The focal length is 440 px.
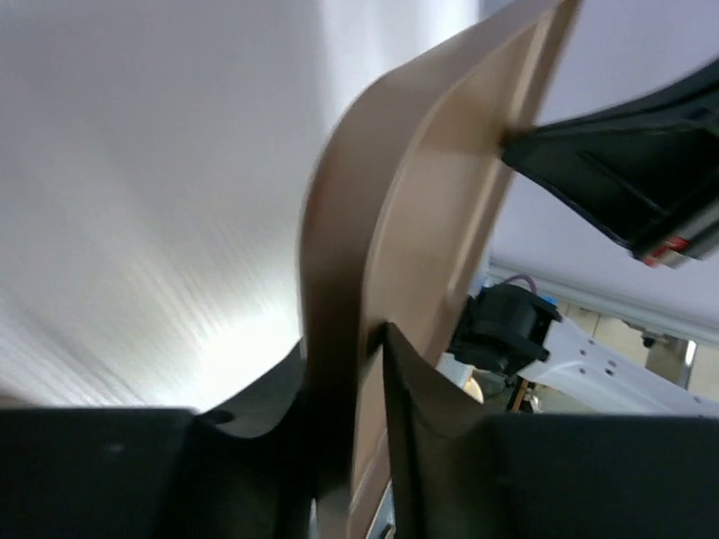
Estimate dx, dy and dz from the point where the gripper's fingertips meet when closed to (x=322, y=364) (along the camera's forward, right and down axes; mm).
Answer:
(-66, -4, -1)

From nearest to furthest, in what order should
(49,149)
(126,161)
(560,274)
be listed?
(49,149), (126,161), (560,274)

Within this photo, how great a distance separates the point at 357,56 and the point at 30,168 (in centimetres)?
20.5

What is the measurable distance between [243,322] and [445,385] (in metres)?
0.201

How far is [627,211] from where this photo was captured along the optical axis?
8.60 inches

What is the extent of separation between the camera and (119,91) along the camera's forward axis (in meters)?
0.162

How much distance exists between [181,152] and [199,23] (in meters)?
0.053

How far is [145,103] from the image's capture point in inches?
6.80

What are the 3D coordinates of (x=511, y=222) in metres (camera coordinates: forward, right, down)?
(0.774, 0.265, -0.086)

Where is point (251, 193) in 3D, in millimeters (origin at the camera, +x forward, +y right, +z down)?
(239, -59, -42)

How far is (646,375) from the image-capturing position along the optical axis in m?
0.425

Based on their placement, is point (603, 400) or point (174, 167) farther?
point (603, 400)

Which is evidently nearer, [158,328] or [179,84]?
[179,84]

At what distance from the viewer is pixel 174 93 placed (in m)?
0.182

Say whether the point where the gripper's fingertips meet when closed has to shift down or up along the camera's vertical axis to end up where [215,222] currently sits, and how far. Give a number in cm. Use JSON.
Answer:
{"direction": "up", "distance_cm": 4.3}

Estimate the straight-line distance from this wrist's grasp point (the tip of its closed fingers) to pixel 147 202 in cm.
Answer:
10.7

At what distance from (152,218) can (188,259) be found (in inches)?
1.22

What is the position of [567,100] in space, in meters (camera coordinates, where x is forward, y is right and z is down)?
(0.573, 0.271, -0.225)

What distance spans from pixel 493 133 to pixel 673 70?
437mm

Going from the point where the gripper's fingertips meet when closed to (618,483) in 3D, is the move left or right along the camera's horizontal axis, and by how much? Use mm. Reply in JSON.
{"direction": "right", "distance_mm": 21}

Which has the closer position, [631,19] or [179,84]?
[179,84]

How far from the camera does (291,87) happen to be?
0.789 ft

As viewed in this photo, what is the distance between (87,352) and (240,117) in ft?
0.419

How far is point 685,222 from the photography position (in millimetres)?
202

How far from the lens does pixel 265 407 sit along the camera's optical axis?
7.5cm

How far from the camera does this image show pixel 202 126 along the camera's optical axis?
19.9 centimetres

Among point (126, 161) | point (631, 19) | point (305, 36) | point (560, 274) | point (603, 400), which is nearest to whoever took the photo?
point (126, 161)
